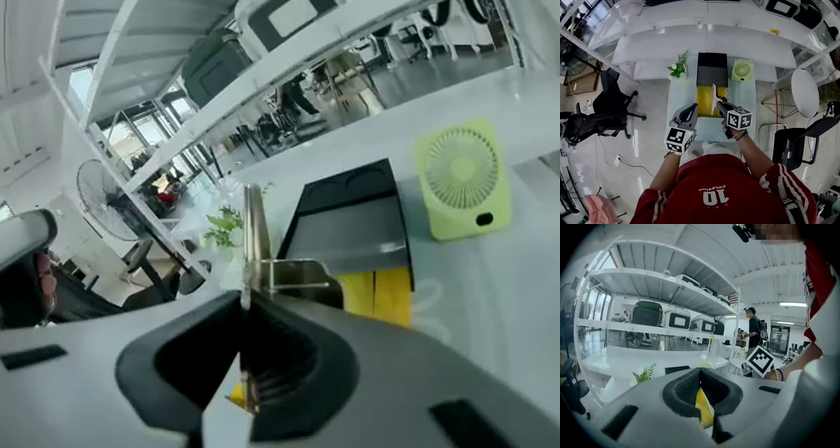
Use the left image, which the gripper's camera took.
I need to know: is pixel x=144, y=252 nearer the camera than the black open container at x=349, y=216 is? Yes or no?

No

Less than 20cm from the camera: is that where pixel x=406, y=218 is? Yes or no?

No

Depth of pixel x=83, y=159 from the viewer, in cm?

It's 259.4cm away.

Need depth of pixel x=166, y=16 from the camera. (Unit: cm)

Around 40.7cm.

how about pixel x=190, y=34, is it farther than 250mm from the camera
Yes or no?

Yes

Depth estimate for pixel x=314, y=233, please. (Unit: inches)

Maybe 14.9in.

